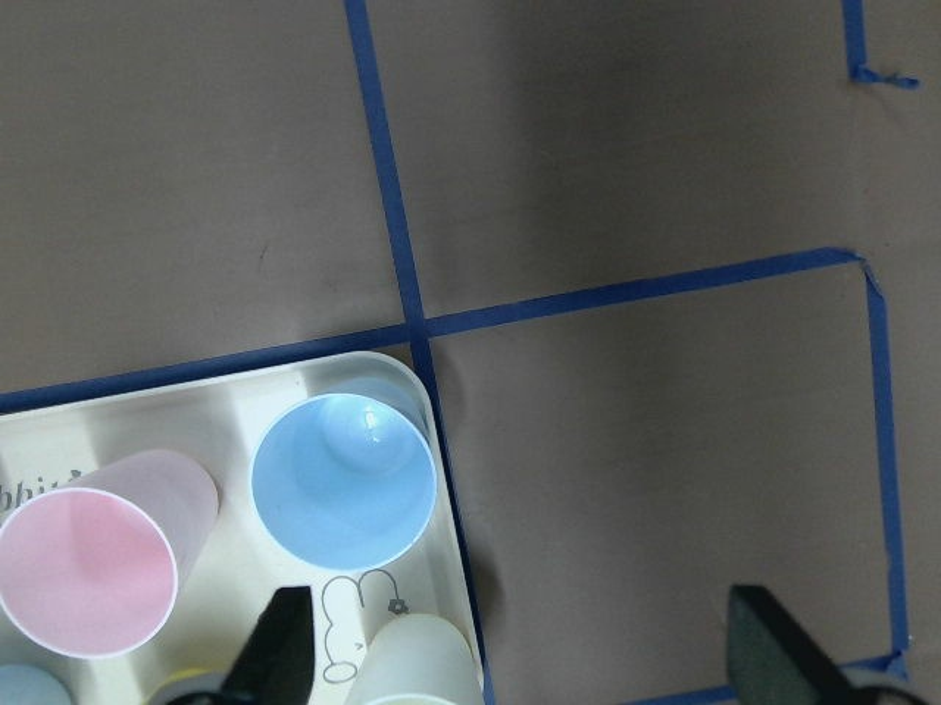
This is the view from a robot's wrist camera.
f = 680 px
### What direction, left or right, puts the gripper in line with the white cup @ (419, 661)?
left

### up or down in the picture so the gripper points at the white cup @ (419, 661)
down

### How far forward until the jaws are level with the white cup @ (419, 661)?
15.2 cm

